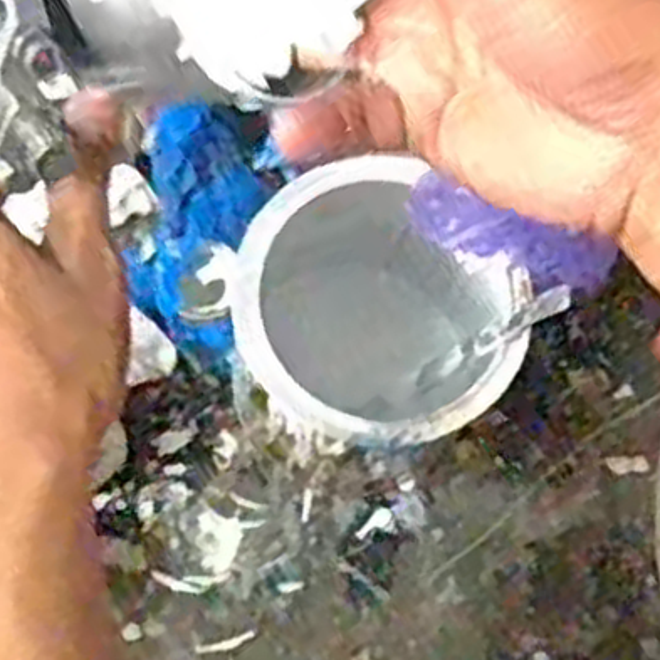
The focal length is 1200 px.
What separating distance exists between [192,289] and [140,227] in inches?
2.20

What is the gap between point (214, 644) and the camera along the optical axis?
0.800 metres

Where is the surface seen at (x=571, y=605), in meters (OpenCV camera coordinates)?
(0.163, 0.185, 0.815)

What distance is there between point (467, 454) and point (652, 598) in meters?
0.157

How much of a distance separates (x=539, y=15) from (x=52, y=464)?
0.183 m

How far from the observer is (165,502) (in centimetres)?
82.3

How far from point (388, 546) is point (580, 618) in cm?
13.6

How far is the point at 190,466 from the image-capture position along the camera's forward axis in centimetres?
83.0

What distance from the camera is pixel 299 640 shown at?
0.805 meters

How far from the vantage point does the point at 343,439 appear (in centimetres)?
64.7

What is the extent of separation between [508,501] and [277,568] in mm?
164

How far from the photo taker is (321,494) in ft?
2.728

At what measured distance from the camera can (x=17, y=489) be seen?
1.119 feet

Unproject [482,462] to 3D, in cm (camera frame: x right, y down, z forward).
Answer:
(10.7, 9.2, 84.2)

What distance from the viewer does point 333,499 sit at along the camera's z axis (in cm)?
83.1

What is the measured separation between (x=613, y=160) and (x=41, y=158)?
0.182 metres

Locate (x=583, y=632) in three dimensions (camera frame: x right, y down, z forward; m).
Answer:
(0.169, 0.201, 0.808)

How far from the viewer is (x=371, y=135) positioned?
0.343 meters
